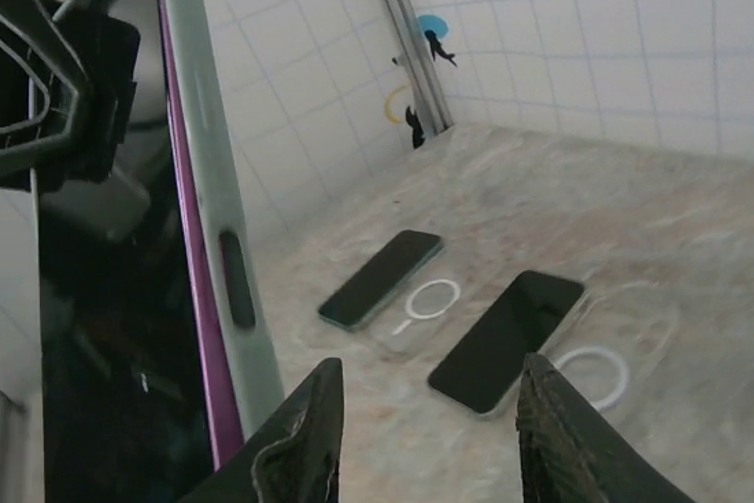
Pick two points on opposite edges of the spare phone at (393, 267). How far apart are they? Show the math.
Physical span ≈ 14.8 cm
Opposite edges: (333, 324), (431, 233)
Span in the image = √((431 - 333)² + (324 - 233)²) = 134 px
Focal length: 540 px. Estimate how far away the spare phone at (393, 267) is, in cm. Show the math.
Distance = focal length × physical span / span in the image = 540 × 14.8 / 134 = 59.6 cm
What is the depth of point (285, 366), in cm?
51.2
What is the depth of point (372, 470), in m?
0.377
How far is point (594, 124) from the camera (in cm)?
69.7
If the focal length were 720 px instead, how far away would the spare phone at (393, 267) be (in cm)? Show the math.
Distance = focal length × physical span / span in the image = 720 × 14.8 / 134 = 79.5 cm
